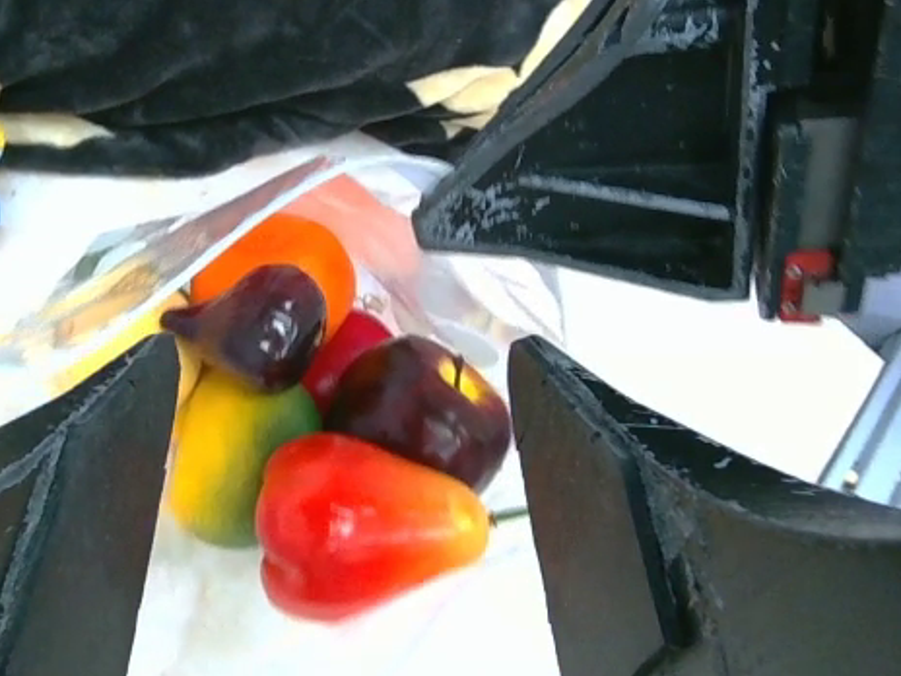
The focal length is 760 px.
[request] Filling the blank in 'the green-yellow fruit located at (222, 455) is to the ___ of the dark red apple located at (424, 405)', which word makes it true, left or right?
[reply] left
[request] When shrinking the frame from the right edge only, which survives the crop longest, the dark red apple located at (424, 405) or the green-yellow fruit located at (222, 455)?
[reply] the green-yellow fruit
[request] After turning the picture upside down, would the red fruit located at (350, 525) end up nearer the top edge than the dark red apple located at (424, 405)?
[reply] yes
